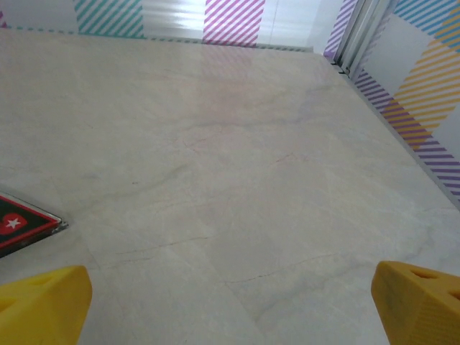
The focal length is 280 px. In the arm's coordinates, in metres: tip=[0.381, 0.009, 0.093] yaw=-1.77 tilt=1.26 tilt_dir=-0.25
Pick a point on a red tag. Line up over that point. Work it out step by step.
Red tag: pixel (13, 222)
Where the gripper would land: below the image
Offset right in the image ≈ -0.123 m
Offset up in the image ≈ 0.059 m
Image right, in the arm's axes = (cos(yaw), sin(yaw)) = (cos(-1.77), sin(-1.77)) = (-0.198, -0.980)
Image up, in the arm's axes = (-sin(yaw), cos(yaw)) = (0.980, -0.198)
Move = offset right × image right + offset up × image up = -0.123 × (-0.198, -0.980) + 0.059 × (0.980, -0.198) = (0.082, 0.109) m
New position = tip + move = (0.381, 0.009) + (0.082, 0.109) = (0.463, 0.118) m
Length of the move = √(0.082² + 0.109²) = 0.136 m
Lined up before the move (within 0.02 m)? 0.136 ≥ 0.02, so no
